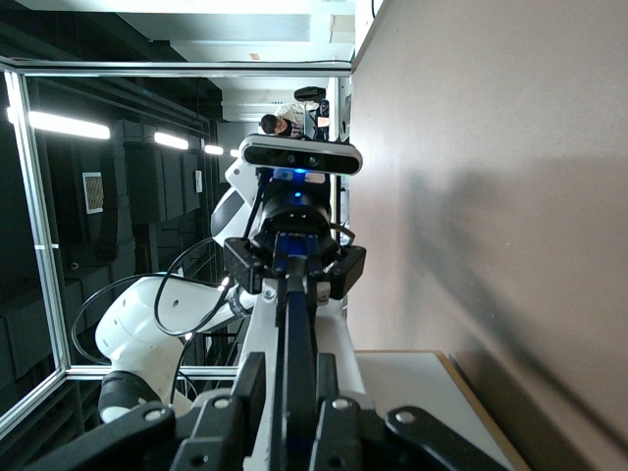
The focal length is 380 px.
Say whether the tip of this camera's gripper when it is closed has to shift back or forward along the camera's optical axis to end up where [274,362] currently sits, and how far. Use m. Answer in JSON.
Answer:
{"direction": "forward", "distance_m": 0.051}

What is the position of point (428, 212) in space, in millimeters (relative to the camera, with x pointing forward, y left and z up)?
(489, -144, 32)

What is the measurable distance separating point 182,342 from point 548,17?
0.594 metres

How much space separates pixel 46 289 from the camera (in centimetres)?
140.5

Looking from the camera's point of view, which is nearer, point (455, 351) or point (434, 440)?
point (434, 440)

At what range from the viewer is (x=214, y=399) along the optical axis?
4.67 inches

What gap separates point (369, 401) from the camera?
0.181m

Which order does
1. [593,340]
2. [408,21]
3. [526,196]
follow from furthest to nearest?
[408,21] → [526,196] → [593,340]

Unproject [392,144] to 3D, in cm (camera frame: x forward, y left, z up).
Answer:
(68.9, -13.9, 16.8)

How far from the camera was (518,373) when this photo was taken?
0.278 metres

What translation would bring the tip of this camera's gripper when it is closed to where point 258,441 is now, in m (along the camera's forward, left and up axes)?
(0.002, 0.015, -0.030)

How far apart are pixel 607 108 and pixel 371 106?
30.41 inches

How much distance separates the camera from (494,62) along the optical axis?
31.2 centimetres

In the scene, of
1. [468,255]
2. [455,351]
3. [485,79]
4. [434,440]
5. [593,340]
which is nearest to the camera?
[434,440]

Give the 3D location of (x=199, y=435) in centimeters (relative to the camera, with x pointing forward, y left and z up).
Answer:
(10.2, 3.2, -5.4)

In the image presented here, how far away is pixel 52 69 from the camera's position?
4.142 ft

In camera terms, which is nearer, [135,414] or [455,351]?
[135,414]

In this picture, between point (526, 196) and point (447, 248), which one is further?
point (447, 248)

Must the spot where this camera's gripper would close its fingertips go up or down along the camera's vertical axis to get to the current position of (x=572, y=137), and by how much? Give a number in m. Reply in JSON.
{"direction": "up", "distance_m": 0.118}

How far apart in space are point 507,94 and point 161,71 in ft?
4.122

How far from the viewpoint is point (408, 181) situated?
588 mm

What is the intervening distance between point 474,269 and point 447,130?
16.3 cm

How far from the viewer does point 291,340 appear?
6.70 inches

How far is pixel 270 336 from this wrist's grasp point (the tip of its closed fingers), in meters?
0.078

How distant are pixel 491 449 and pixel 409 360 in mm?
131

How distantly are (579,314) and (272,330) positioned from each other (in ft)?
0.595

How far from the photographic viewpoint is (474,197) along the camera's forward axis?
35.1 centimetres
